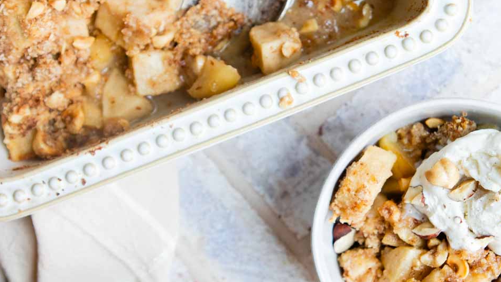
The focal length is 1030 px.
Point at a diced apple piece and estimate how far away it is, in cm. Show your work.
Location: (362, 185)
Opposite edges: (342, 220), (382, 149)
Apparent size = √((382 - 342)² + (220 - 149)²) = 81 px
Physical size ≈ 3.7 cm
Distance = focal length × physical size / apparent size = 1030 × 3.7 / 81 = 47.0 cm
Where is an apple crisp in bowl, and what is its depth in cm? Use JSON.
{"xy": [450, 236], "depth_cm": 46.0}
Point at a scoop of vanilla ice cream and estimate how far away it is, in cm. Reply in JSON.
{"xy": [492, 192], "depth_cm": 44.7}
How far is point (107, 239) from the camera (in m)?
0.50
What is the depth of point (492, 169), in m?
0.45
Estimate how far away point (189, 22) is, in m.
0.47
